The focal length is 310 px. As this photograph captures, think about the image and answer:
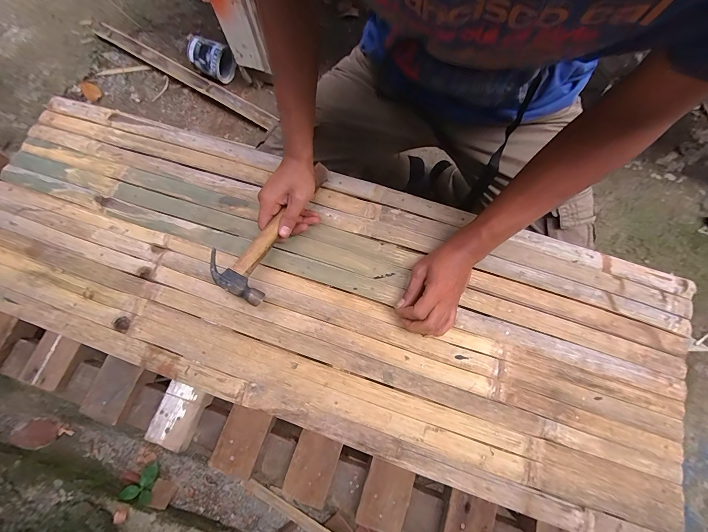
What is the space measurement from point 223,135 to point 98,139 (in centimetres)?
60.0

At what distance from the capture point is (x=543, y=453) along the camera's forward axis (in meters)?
0.411

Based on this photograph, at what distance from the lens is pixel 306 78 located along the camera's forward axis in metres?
0.427

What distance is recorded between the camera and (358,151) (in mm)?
641

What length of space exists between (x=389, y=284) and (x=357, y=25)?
3.844 feet

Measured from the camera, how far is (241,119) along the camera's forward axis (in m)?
1.120

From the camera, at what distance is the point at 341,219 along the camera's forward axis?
51.2 cm

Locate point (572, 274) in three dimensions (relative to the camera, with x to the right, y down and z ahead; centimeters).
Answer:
(33.6, 1.4, 48.0)

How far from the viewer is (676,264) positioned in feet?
3.081

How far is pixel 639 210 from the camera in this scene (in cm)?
98.5

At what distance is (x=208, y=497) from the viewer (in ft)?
2.566

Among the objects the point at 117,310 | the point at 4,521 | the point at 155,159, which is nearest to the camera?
the point at 117,310

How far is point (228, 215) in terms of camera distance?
1.682ft

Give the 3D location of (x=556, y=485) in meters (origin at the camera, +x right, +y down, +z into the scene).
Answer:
(0.259, 0.280, 0.401)

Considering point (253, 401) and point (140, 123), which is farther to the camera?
point (140, 123)

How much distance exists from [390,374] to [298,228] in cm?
25.8

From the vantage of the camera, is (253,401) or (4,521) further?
(4,521)

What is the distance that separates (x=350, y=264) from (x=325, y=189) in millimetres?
136

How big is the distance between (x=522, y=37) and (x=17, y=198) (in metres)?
0.756

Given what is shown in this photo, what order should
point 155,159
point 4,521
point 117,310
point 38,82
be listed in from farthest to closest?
point 38,82, point 4,521, point 155,159, point 117,310

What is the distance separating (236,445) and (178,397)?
107 millimetres

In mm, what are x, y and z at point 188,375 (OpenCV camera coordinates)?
(-234, 154, 443)
